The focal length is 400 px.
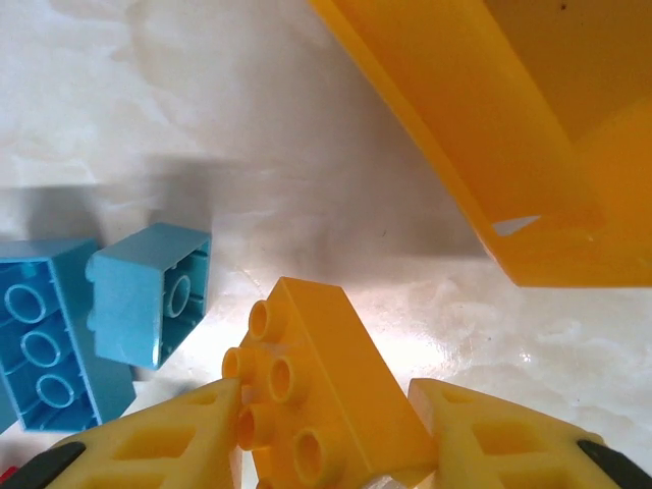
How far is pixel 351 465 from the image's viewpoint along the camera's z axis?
0.063m

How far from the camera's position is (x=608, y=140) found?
0.104m

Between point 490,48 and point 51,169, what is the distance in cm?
13.5

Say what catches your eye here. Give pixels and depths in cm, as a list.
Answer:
- orange brick (316, 346): 7.9 cm
- orange bin (489, 122): 7.3 cm

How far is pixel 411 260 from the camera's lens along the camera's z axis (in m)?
0.124

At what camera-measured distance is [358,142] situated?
115mm

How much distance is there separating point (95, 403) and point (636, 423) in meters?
0.178

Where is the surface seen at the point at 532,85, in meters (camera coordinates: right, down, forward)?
(0.034, -0.027, 0.066)

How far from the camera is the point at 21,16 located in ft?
0.382

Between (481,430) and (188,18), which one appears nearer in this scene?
(481,430)

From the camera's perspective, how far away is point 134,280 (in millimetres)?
103

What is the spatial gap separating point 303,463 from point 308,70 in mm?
96

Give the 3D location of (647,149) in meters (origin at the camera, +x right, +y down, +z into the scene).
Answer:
(0.084, -0.026, 0.103)

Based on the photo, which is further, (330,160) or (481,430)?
(330,160)

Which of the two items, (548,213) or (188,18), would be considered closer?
(548,213)

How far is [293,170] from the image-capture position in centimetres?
12.0

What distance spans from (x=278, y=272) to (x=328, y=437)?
0.235 feet

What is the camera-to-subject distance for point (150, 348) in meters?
0.109
